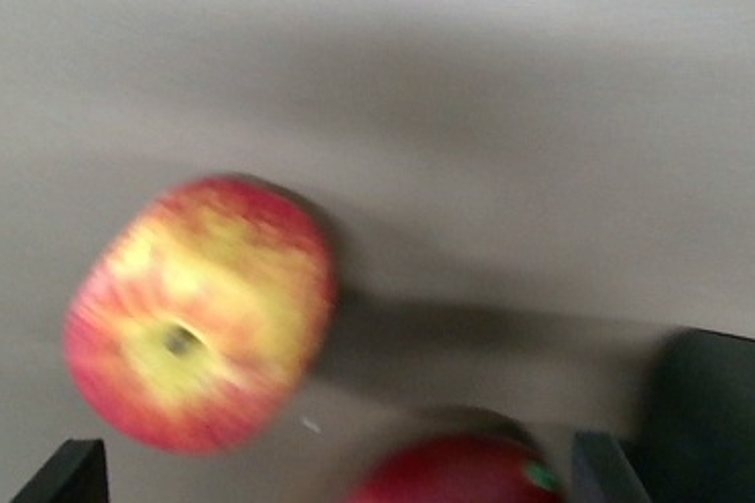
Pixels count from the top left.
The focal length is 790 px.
To hide the round red-yellow apple @ x=202, y=310, which half of the photo should you cover, the right or left?
Answer: Left.
If a hook dragged the round red-yellow apple @ x=202, y=310 horizontally until it lined up with the picture's centre, would it move left or right?
Answer: Right.
